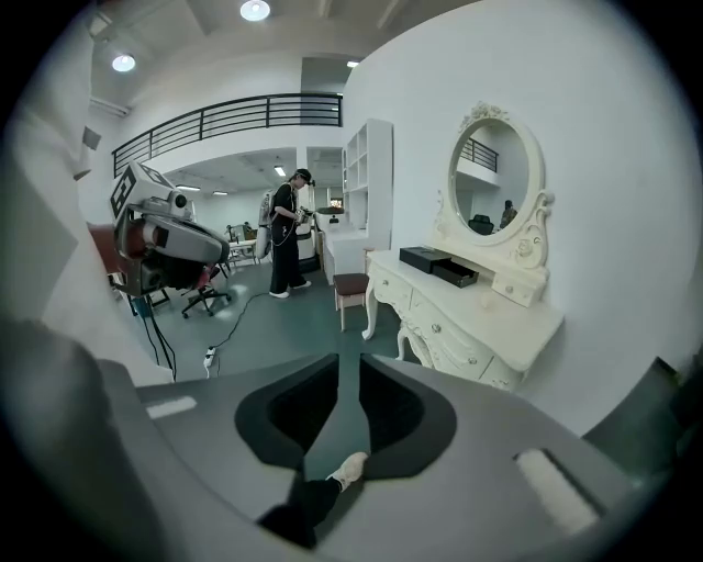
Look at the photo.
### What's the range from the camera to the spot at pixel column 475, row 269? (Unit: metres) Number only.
0.655

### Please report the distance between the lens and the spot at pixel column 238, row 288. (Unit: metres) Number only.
2.330

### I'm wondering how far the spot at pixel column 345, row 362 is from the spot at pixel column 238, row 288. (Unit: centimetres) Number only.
213.1

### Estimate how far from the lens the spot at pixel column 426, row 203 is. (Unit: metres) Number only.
1.067

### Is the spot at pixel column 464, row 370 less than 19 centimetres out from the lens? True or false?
false

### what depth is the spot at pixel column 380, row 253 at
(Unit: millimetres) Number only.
1102

